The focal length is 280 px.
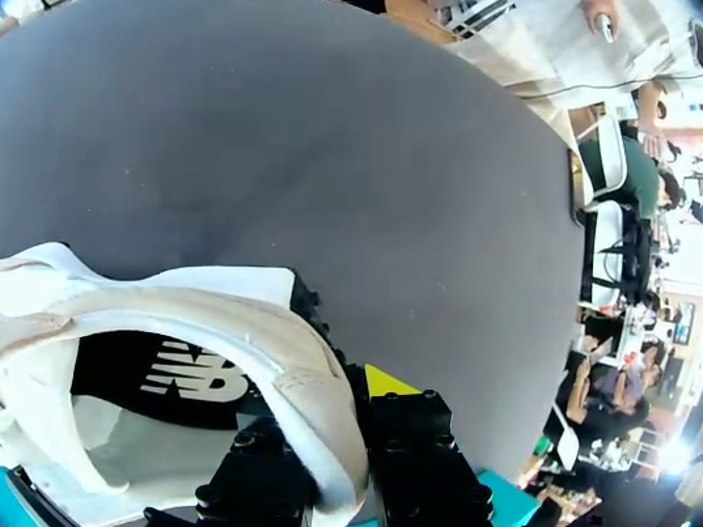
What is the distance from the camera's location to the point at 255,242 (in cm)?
19.6

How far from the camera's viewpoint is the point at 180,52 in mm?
151

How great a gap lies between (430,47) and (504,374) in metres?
0.455

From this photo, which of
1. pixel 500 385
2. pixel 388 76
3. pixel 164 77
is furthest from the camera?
pixel 500 385

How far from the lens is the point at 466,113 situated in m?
0.279

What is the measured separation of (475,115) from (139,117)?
1.176ft

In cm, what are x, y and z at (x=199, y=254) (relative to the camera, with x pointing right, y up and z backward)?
(-11.0, 0.6, -17.9)

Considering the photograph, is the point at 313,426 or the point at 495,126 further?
the point at 495,126

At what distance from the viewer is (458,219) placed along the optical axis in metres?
0.276

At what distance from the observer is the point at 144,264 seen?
0.161m

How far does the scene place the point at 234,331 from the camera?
80 mm

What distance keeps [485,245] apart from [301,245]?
212 millimetres

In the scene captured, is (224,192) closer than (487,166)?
Yes

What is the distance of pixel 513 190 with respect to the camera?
319mm

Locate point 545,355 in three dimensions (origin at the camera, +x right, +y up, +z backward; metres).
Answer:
(0.356, -0.169, -0.397)

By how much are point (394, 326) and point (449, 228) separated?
0.114 meters

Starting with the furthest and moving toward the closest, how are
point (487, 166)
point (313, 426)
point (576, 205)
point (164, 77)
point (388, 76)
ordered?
point (576, 205) → point (487, 166) → point (388, 76) → point (164, 77) → point (313, 426)

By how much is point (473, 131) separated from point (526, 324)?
0.287m

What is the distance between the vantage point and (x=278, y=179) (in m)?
0.199

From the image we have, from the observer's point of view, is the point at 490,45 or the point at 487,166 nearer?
the point at 487,166

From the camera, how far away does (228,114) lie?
179 mm

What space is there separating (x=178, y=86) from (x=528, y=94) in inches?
36.52

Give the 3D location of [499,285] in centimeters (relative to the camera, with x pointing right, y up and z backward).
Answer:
(18.6, -2.8, -31.3)
